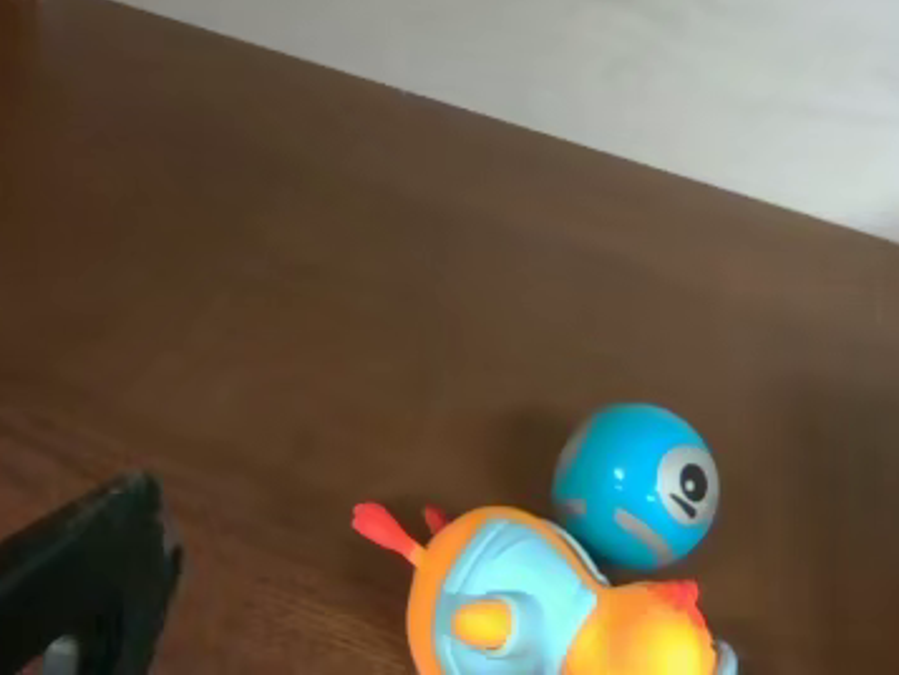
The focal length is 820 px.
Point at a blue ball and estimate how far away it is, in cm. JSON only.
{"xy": [635, 472], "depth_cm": 27.2}
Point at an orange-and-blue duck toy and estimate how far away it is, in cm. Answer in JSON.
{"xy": [520, 610], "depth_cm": 22.0}
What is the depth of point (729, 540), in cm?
32.5
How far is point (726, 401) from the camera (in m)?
0.401
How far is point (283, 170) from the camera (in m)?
0.495
